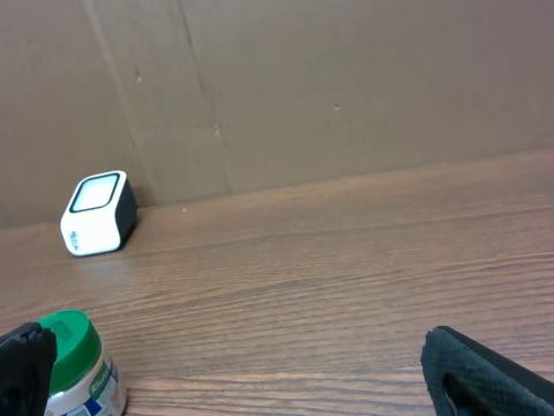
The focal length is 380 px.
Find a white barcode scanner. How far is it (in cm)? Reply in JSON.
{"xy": [99, 218], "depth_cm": 55.0}
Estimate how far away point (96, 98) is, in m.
0.624
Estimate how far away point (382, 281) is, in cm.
37.4
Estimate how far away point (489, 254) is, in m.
0.372
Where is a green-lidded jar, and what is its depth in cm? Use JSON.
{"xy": [85, 386], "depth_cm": 26.4}
